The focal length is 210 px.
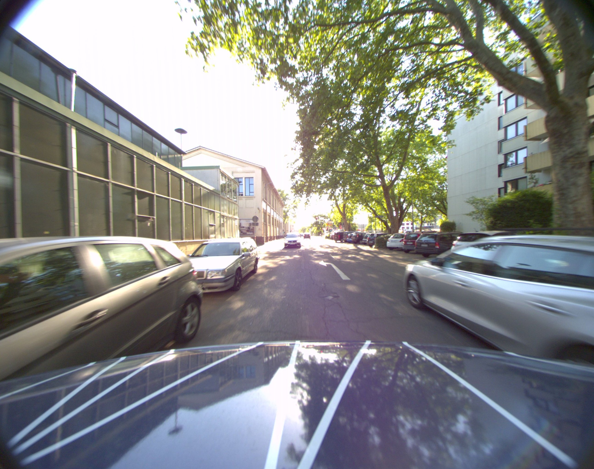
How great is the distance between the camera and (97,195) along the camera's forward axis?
5.90 m

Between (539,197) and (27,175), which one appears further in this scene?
(539,197)

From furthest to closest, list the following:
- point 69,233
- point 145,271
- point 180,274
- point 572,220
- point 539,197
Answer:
point 539,197 > point 572,220 > point 69,233 > point 180,274 > point 145,271

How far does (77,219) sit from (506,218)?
21.0 meters

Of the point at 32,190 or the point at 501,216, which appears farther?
the point at 501,216

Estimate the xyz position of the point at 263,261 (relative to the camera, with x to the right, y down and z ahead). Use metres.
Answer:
(-2.10, 1.51, 12.75)

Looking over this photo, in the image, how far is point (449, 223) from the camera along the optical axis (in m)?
29.2

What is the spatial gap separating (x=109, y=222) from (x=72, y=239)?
1.15m

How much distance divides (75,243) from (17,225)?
117cm

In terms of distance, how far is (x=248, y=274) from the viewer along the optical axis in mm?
7150

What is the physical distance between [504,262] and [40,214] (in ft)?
27.7

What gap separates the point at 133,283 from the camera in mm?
2473

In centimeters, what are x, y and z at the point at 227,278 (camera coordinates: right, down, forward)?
(-175, 104, 519)

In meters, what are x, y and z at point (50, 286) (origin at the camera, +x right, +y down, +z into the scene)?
(-1.85, 0.37, 1.56)

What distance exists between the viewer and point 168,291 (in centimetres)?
270

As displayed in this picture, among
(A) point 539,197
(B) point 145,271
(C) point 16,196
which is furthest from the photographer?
(A) point 539,197

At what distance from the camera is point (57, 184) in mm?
4992

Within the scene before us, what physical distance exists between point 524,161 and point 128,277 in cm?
2738

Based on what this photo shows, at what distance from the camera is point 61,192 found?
509 centimetres

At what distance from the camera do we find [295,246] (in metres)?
22.1

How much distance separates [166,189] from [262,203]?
21.3 meters

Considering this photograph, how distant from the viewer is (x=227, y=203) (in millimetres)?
16661

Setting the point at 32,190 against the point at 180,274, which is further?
the point at 32,190
